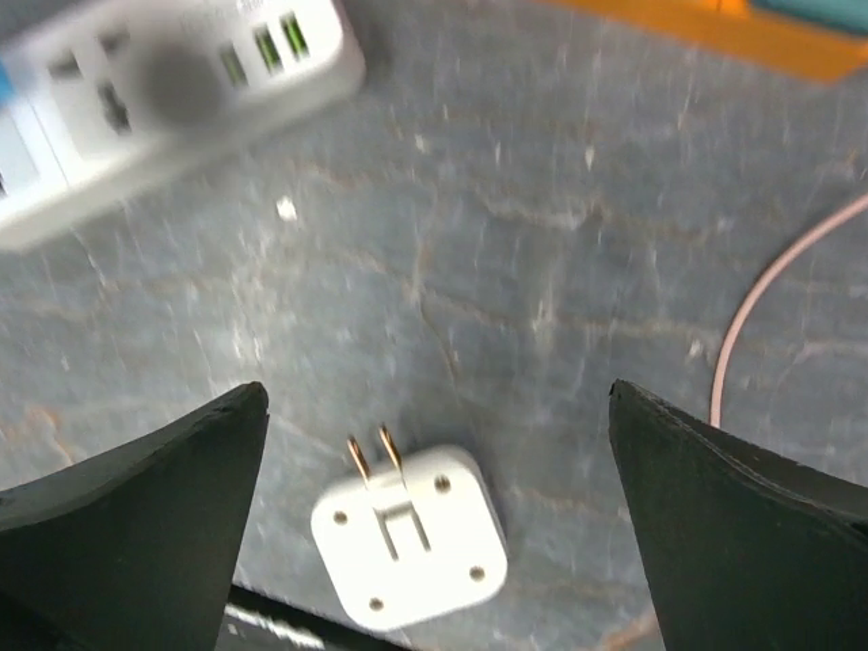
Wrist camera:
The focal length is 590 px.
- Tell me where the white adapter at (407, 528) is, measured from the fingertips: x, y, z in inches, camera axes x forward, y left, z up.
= 2.5, 0.4, -2.2
